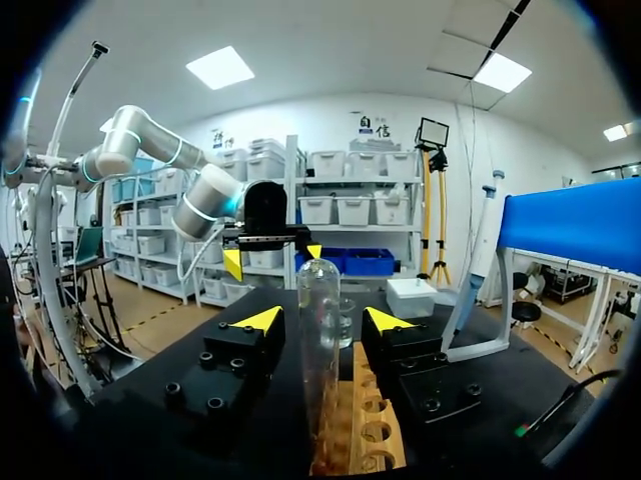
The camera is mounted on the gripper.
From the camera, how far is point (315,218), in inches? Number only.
70.3
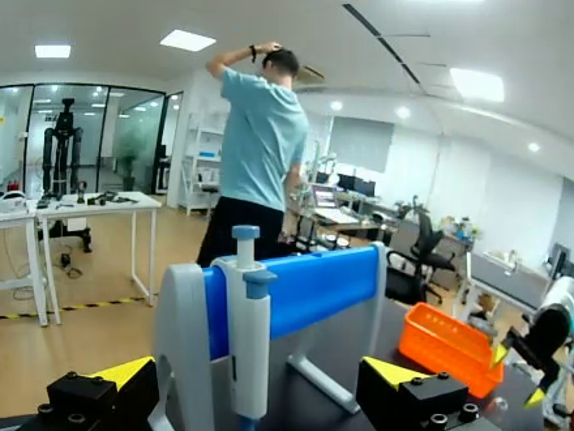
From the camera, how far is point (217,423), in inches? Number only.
11.7
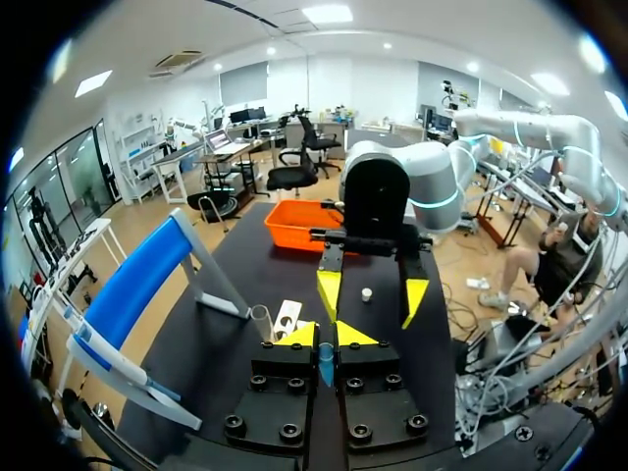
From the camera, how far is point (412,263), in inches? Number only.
8.1
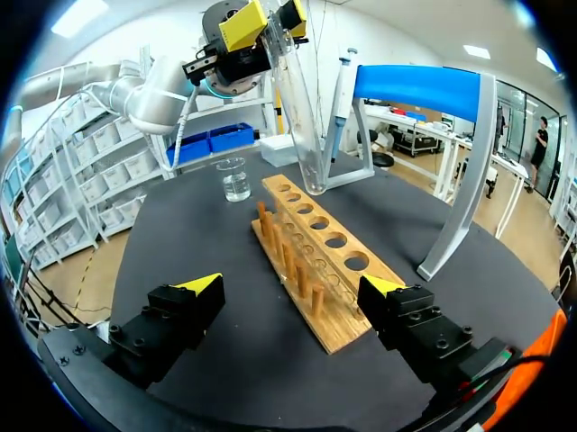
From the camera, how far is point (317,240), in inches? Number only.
6.8
